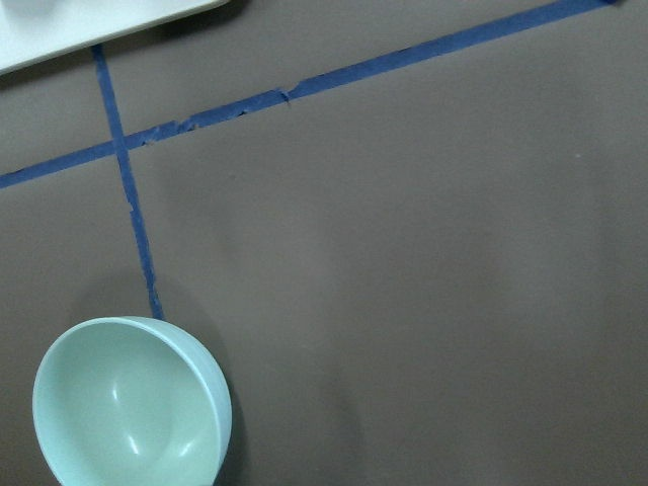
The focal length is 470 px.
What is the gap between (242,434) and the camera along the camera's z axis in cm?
33.5

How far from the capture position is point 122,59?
32.9 cm

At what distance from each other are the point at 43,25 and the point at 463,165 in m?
0.311

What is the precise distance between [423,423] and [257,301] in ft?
0.442

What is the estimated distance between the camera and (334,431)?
1.037ft

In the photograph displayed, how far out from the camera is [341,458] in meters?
0.317

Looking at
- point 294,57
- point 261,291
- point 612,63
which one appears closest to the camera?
point 612,63

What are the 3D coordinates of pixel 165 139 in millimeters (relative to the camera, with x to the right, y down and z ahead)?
(-111, -71, 327)

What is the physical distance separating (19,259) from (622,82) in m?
0.432

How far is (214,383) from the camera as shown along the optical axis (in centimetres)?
28.4

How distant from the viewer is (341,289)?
30.5cm

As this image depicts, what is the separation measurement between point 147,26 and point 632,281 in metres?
0.341

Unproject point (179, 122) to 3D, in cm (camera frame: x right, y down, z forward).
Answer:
(-10.0, -8.2, 32.3)

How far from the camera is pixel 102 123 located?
33.8 cm

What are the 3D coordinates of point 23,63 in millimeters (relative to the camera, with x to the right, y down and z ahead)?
(-222, -131, 343)

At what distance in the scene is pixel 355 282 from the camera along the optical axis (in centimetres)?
30.2

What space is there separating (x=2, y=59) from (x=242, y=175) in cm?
20.9

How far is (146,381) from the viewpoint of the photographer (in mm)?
341

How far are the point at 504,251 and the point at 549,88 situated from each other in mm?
95

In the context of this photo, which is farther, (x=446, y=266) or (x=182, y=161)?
(x=182, y=161)

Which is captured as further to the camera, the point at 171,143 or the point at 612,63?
the point at 171,143

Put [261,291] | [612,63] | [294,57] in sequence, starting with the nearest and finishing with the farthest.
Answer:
[612,63]
[294,57]
[261,291]
